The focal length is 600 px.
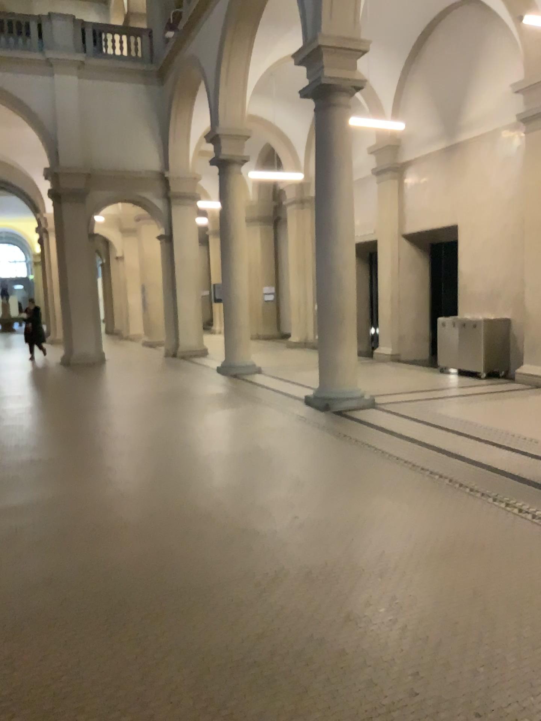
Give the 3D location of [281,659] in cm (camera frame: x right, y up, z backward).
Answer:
(5, -133, -262)

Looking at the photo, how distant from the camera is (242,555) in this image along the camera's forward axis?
3.67m

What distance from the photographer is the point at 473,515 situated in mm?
4199

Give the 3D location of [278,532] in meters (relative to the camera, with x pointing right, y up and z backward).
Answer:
(0.06, -1.19, -4.00)

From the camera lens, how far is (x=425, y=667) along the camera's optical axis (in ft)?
8.33

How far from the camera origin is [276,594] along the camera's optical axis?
3178mm

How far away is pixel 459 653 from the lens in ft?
8.63

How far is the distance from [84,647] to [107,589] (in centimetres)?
55

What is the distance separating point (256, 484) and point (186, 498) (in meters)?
0.61

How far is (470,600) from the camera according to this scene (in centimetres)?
307

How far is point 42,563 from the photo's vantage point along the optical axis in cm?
364

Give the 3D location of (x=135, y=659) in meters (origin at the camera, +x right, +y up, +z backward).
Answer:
(-0.59, -1.35, -2.66)

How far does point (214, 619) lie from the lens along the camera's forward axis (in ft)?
9.68

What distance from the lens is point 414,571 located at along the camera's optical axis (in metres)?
3.39
